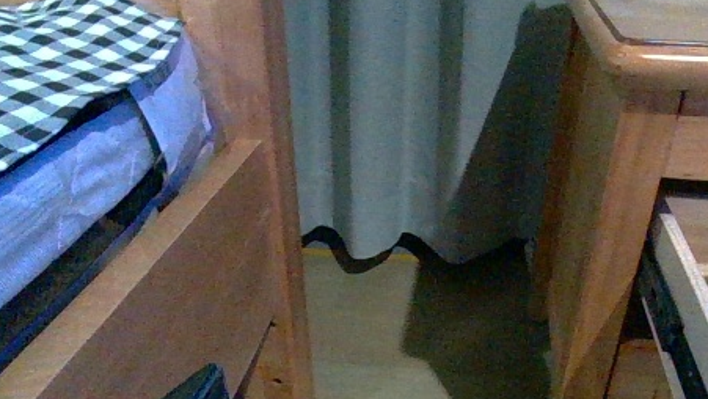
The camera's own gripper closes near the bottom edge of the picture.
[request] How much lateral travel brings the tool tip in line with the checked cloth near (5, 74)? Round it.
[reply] left 8 inches
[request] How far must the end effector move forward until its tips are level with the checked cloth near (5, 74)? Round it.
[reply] around 9 inches
